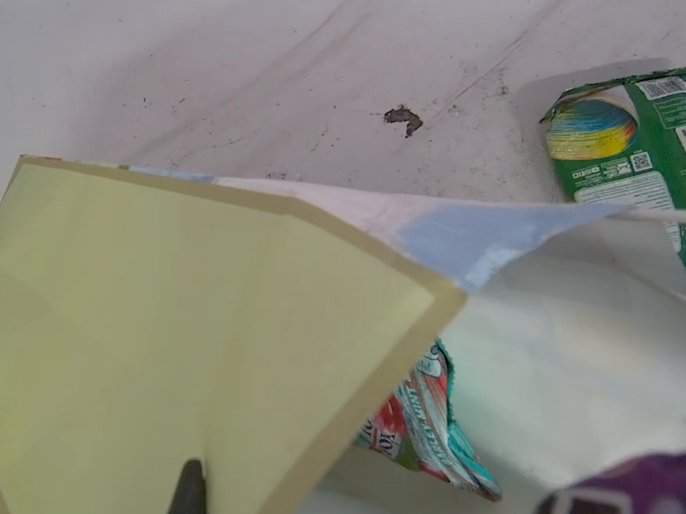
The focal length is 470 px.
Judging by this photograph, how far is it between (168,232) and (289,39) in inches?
14.17

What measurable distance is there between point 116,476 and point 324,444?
0.184ft

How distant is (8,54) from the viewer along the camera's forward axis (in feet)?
1.258

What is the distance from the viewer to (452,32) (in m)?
0.460

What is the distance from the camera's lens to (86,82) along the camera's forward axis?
0.394 meters

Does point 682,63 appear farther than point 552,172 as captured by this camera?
Yes

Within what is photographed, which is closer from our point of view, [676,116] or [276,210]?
[276,210]

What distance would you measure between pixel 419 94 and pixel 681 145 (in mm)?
188

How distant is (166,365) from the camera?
103mm

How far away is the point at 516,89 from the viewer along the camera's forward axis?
461mm

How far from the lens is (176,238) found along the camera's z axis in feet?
0.392

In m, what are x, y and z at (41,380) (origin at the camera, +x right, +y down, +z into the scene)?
(-0.096, 0.038, 0.138)

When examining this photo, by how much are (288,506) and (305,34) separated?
43.0cm

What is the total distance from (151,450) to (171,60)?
1.304 ft

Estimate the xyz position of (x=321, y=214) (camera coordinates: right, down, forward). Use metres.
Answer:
(-0.005, -0.008, 0.094)

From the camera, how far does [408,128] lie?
0.440 metres

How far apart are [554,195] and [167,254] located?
0.396m

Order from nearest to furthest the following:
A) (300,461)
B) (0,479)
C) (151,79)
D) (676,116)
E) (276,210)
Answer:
(300,461) < (276,210) < (0,479) < (151,79) < (676,116)

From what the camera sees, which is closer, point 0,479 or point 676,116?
point 0,479

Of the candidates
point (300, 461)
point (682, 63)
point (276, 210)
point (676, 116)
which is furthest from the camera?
point (682, 63)

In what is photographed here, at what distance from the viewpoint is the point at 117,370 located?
11.3 centimetres

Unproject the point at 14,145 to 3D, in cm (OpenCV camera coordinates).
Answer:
(-30.0, -9.5, 37.4)

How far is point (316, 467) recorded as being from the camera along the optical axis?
2.88 inches
